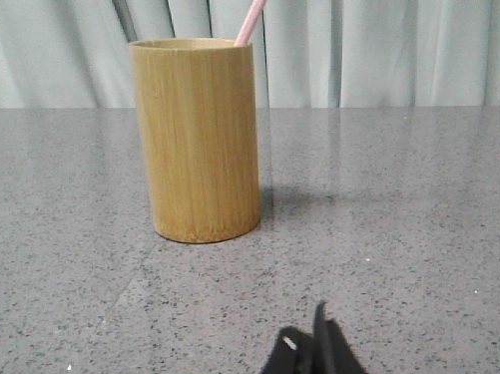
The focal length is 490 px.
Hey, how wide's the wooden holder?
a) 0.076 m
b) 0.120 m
a
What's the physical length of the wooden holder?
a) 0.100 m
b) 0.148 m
b
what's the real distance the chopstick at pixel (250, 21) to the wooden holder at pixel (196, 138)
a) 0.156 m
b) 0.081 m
b
